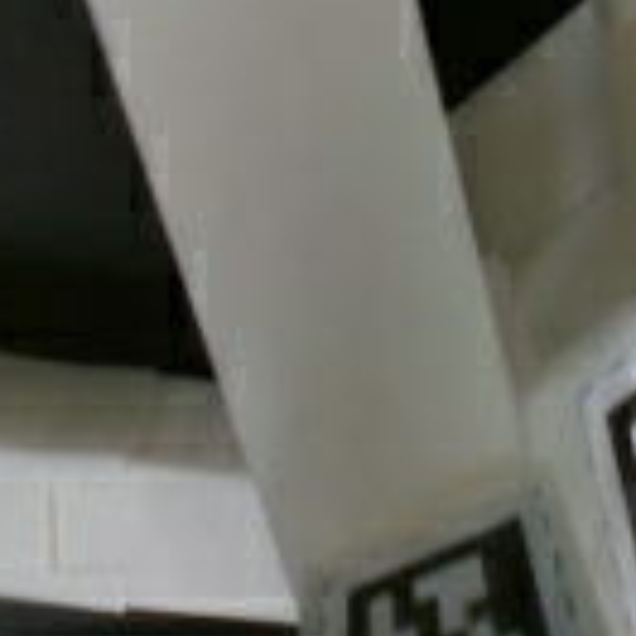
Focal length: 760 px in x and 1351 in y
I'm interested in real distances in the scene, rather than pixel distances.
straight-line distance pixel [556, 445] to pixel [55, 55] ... 0.13 metres
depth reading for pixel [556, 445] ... 0.10 metres
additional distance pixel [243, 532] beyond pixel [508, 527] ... 0.08 metres
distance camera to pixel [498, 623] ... 0.08 metres
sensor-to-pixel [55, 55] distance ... 0.18 metres
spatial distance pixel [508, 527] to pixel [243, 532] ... 0.09 metres
